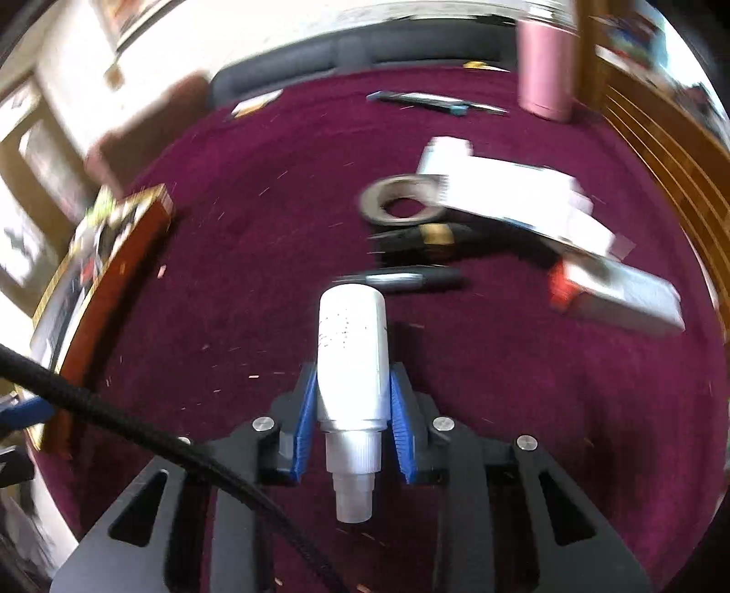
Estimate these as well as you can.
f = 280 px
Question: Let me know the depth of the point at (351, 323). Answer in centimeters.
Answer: Its depth is about 11.5 centimeters.

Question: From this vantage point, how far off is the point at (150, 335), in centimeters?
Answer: 18.5 centimeters from the camera.

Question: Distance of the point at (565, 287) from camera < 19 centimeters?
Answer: yes

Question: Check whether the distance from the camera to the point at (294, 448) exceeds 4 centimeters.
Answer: yes

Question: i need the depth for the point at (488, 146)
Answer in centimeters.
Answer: Around 21.9 centimeters.

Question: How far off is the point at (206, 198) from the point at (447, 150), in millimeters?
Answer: Somewhere around 260 millimeters.

